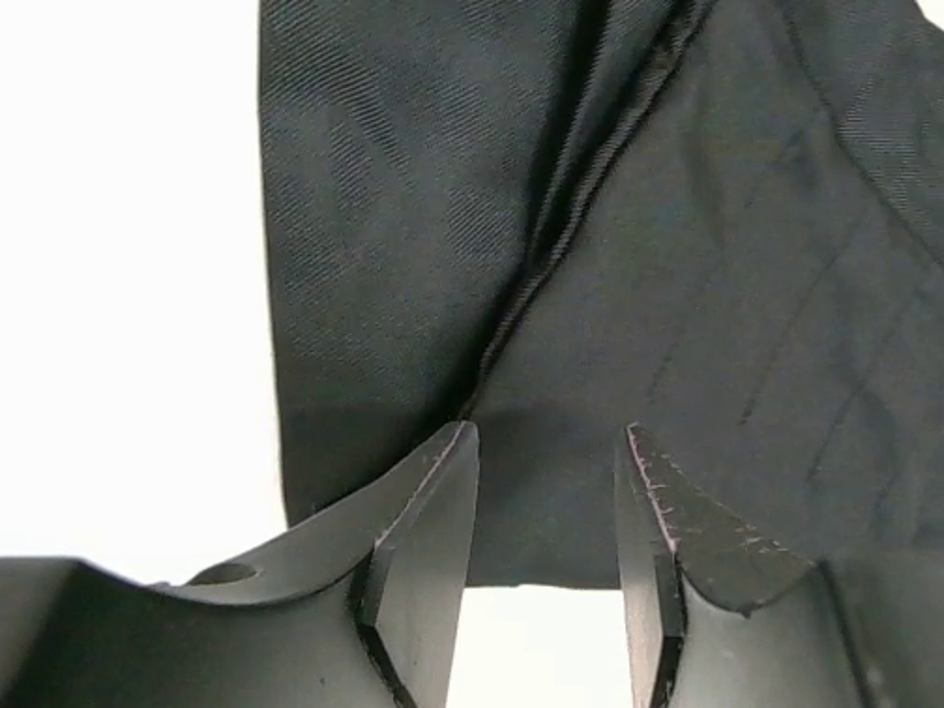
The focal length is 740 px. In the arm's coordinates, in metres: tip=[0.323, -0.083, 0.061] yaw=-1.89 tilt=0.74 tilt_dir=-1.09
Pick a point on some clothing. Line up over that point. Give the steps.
Clothing: pixel (772, 317)
Where the gripper would land: (452, 368)
Gap right in the picture ~ 0.103 m
Gap up in the picture ~ -0.002 m
Picture right, in the arm's axes = (cos(yaw), sin(yaw)) = (cos(-1.89), sin(-1.89)) = (-0.314, -0.949)
Picture up, in the arm's axes = (-sin(yaw), cos(yaw)) = (0.949, -0.314)
Move = gap right * picture right + gap up * picture up = 0.103 * (-0.314, -0.949) + (-0.002) * (0.949, -0.314) = (-0.034, -0.097) m
Target = tip + move = (0.323, -0.083) + (-0.034, -0.097) = (0.289, -0.180) m
Length of the move = sqrt((-0.034)**2 + (-0.097)**2) = 0.103 m
Lined up to begin with (within 0.02 m)? 0.103 >= 0.02, so no
